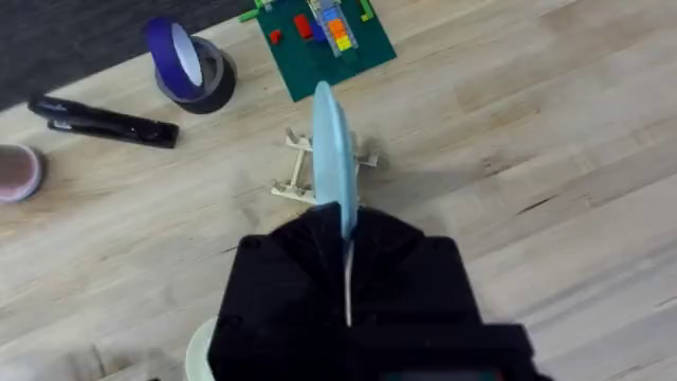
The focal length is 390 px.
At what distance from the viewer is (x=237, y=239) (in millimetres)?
521

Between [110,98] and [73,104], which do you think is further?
[110,98]

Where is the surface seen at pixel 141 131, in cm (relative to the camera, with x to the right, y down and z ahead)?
(-27.4, -7.2, 52.6)

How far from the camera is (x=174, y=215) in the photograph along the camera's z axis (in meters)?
0.530

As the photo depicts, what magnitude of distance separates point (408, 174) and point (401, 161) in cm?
2.0

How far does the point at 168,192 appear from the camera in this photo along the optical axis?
0.536 meters

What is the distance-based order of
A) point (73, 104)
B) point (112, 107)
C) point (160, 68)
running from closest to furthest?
point (160, 68)
point (73, 104)
point (112, 107)

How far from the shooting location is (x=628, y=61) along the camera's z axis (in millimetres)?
533

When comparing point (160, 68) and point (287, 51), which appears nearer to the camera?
point (160, 68)

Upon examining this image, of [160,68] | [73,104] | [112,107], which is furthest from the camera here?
[112,107]

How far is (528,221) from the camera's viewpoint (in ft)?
1.660

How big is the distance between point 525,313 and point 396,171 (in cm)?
24.3

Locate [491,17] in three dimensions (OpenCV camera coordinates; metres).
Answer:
(0.212, -0.239, 0.552)

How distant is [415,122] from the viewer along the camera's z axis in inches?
21.00

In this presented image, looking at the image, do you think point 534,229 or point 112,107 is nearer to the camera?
point 534,229

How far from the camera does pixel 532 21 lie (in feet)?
1.796

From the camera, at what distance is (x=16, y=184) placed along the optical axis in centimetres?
51.9

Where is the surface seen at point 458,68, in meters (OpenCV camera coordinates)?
(0.162, -0.163, 0.542)

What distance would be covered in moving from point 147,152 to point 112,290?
0.192 m

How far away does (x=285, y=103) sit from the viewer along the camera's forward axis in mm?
547

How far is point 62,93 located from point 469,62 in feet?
1.930

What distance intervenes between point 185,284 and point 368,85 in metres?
0.368

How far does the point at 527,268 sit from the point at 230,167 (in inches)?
16.40
